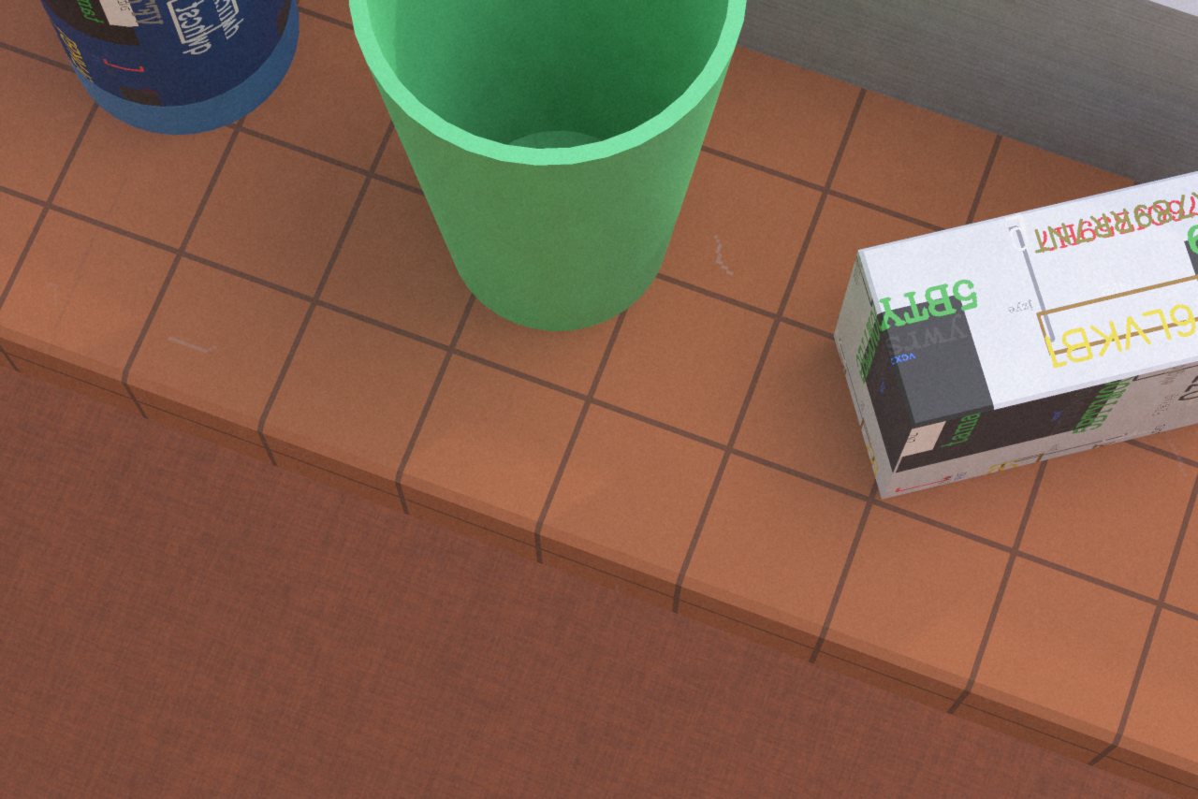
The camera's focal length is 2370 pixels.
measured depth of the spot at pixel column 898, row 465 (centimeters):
47.0
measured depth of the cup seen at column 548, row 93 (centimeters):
50.1
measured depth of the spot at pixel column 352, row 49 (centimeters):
52.6
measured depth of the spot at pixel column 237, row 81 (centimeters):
50.5
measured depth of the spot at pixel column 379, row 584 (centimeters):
138.6
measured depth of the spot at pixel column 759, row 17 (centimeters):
51.0
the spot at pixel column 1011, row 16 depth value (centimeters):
47.1
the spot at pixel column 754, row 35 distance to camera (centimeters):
51.9
